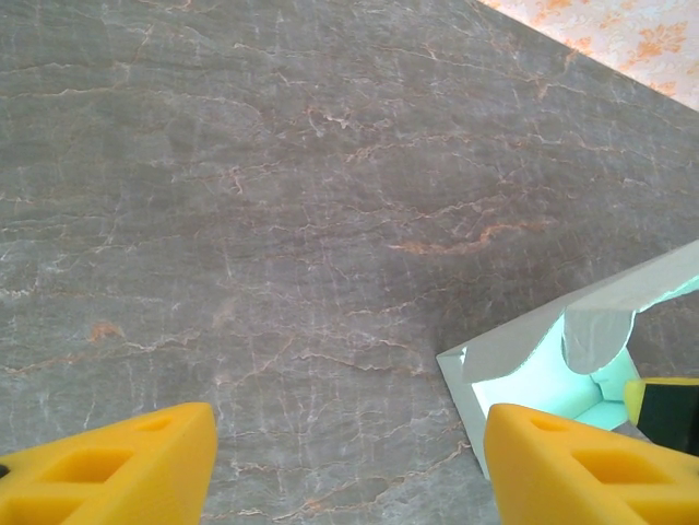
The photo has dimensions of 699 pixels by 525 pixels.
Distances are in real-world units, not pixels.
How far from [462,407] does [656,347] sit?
9.71 inches

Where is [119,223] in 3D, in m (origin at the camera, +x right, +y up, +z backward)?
(-0.155, 0.027, -0.295)

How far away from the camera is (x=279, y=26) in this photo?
37.9cm

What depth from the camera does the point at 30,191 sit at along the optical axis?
281 millimetres

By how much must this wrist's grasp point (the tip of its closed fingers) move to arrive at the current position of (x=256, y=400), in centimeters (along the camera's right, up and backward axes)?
(-6.2, -6.0, -20.2)

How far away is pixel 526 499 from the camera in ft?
0.24

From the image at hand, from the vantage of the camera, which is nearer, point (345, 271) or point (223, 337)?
point (223, 337)

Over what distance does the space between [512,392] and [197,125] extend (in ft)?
1.11

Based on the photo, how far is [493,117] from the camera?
1.437ft

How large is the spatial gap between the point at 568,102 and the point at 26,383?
1.842 ft

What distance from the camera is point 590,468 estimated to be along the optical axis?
0.07m

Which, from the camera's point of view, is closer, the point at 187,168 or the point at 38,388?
the point at 38,388

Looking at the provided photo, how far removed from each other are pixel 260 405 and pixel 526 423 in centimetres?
24.6

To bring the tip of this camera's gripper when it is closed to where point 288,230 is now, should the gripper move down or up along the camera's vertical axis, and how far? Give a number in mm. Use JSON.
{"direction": "up", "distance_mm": 61}

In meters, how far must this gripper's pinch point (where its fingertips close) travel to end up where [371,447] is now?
0.24

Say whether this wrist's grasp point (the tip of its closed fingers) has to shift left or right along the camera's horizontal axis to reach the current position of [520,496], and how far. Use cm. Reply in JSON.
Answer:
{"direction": "right", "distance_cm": 3.0}

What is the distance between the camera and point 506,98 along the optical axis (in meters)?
0.45

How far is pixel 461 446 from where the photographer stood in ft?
1.11

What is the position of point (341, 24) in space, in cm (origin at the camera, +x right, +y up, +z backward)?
(-0.3, 22.5, -40.2)

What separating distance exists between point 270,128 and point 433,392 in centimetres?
25.0

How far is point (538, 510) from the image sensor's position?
7.0 cm

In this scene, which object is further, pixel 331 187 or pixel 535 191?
pixel 535 191

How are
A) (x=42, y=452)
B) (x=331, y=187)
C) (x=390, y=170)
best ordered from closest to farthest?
(x=42, y=452) → (x=331, y=187) → (x=390, y=170)

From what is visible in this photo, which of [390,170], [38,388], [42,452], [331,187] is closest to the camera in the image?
[42,452]

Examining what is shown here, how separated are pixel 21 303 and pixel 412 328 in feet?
0.89

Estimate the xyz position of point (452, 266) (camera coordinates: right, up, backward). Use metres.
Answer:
(0.095, -0.002, -0.376)

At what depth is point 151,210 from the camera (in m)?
0.30
